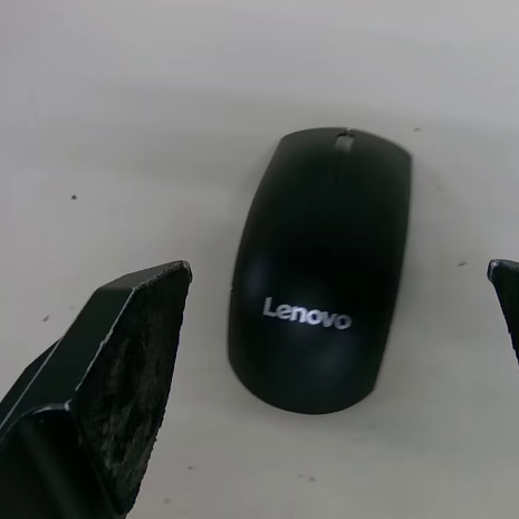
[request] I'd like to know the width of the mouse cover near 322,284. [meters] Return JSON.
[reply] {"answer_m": 0.053}
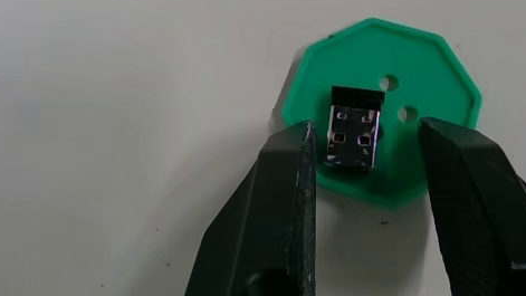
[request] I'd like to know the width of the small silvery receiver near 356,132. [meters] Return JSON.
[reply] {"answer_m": 0.011}
